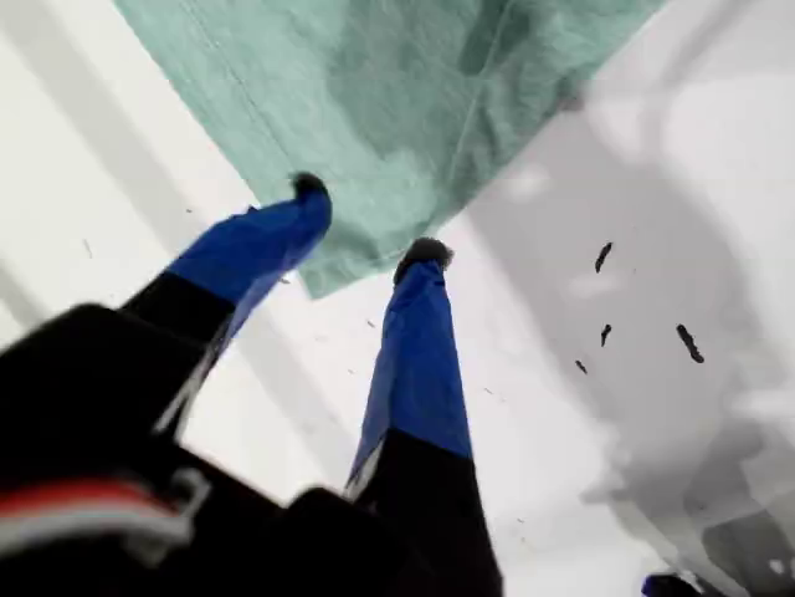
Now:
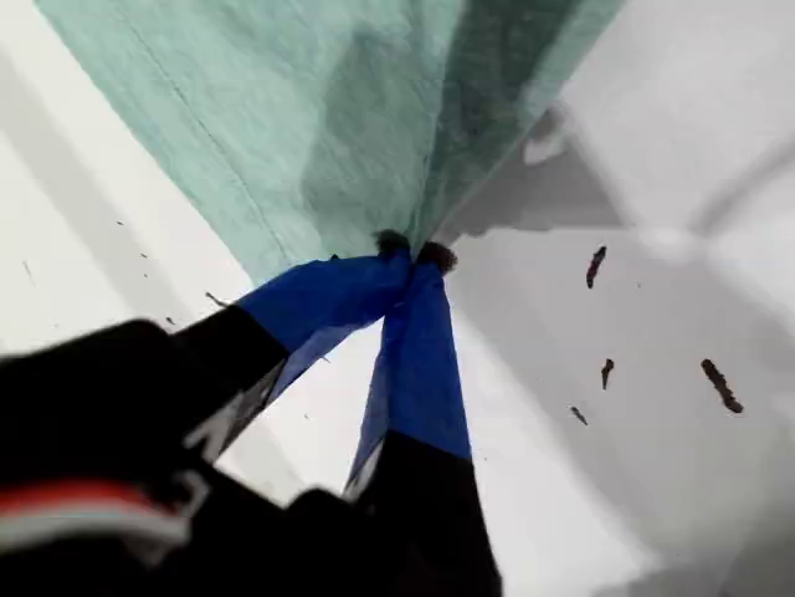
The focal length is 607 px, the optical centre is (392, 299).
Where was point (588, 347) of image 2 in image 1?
[591, 315]
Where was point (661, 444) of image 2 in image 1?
[644, 387]
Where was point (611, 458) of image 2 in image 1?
[605, 398]
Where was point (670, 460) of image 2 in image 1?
[650, 398]
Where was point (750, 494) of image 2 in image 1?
[708, 421]
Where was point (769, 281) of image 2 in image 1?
[730, 269]
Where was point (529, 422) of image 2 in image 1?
[542, 372]
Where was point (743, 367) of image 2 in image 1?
[708, 330]
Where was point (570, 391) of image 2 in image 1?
[576, 347]
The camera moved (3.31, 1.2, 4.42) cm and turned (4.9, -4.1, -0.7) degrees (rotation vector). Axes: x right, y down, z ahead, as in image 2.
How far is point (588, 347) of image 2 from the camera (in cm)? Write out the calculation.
Match in image 1: (591, 315)
Lens distortion: small
Corrected for the turn = (591, 315) rotated by (-4.9, 4.1, 0.7) degrees = (641, 371)
Shift in x = 641 - 588 = 53 px
Pixels from centre = 641 - 392 = 249 px
Depth = (focal length * move right - pixels from centre * move ahead) / shift = (607 * 3.31 - 249 * 4.42) / 53 = (2009.17 - 1100.58) / 53 = 908.59 / 53 = 17.1 cm
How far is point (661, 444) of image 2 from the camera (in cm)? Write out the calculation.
Match in image 1: (644, 387)
Lens distortion: small
Corrected for the turn = (644, 387) rotated by (-4.9, 4.1, 0.7) degrees = (700, 448)
Shift in x = 700 - 661 = 39 px
Pixels from centre = 700 - 392 = 308 px
Depth = (focal length * move right - pixels from centre * move ahead) / shift = (607 * 3.31 - 308 * 4.42) / 39 = (2009.17 - 1361.36) / 39 = 647.81 / 39 = 16.6 cm
